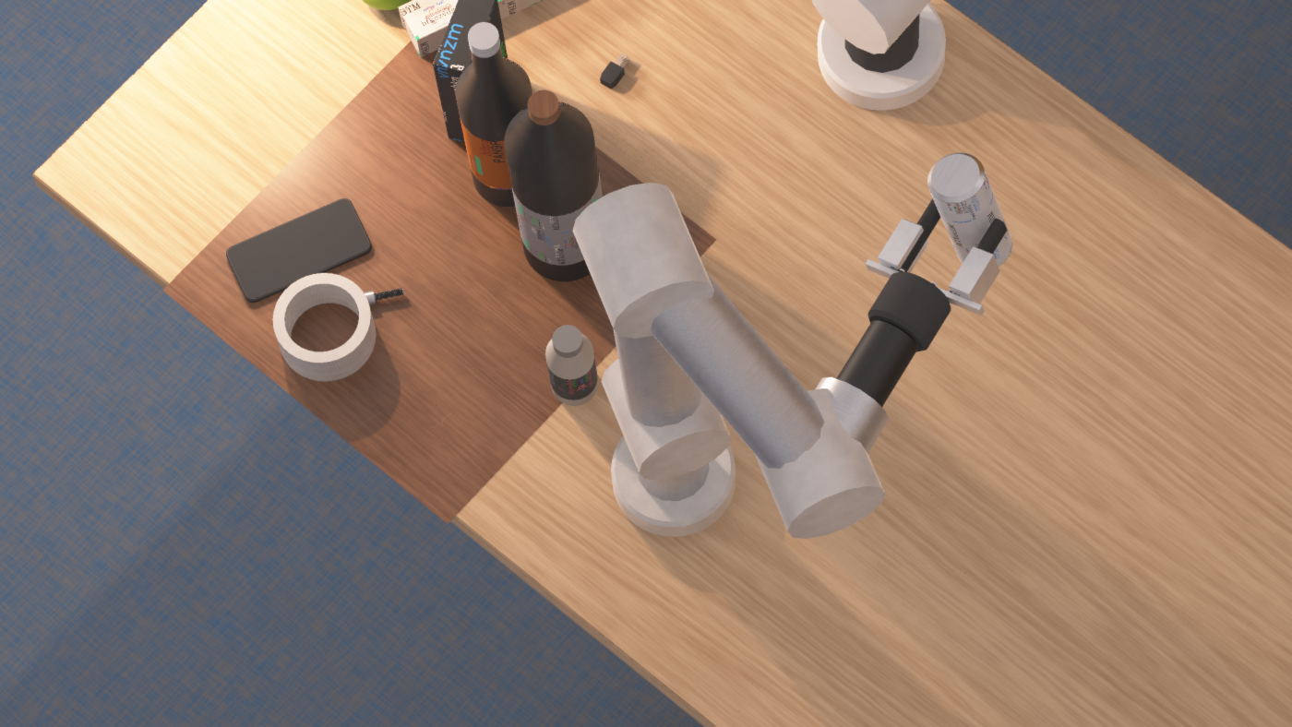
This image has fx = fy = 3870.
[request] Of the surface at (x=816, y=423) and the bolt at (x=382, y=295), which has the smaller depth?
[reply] surface at (x=816, y=423)
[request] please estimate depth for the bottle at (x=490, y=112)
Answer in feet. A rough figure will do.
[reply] 13
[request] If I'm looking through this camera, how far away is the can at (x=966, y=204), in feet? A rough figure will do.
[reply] 11
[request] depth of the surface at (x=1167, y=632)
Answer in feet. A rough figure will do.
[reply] 12
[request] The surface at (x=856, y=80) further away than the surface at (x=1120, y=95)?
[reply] no
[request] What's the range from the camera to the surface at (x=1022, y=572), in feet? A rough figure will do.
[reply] 13
